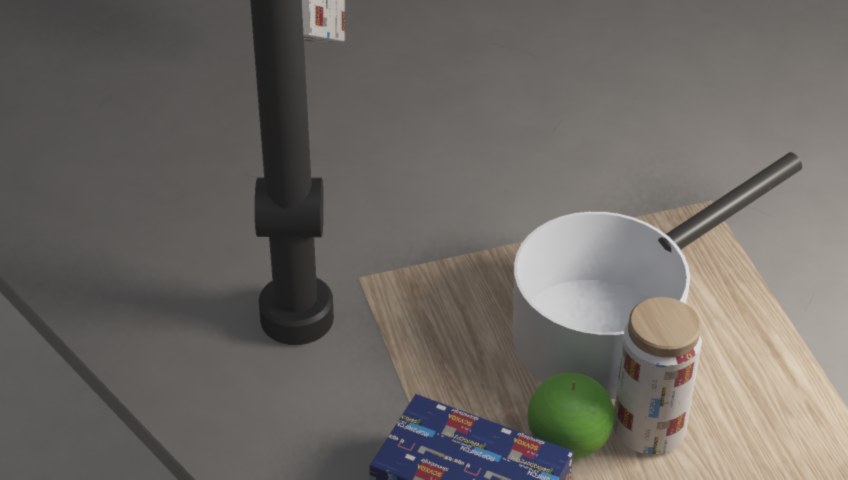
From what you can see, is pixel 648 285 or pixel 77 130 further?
pixel 77 130

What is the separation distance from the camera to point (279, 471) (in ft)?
5.147

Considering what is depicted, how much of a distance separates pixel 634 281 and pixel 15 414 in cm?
144.9

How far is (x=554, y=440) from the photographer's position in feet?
5.051

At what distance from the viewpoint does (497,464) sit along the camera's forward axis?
149.8cm

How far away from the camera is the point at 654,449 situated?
1.573m

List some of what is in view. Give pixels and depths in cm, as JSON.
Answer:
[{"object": "jar", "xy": [657, 375], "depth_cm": 150.3}]

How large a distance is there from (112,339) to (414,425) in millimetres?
351

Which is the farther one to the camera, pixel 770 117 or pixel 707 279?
pixel 770 117

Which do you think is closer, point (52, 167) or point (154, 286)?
point (154, 286)

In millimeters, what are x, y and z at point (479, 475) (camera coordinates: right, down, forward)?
(49, 209, 1488)

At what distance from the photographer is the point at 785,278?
1.758m

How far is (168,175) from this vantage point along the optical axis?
6.138ft

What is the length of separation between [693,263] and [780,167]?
144 millimetres

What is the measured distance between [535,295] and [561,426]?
0.228m

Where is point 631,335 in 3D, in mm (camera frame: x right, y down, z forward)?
(185, 85, 1502)

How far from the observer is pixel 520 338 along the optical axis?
5.413ft

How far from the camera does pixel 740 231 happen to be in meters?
1.810
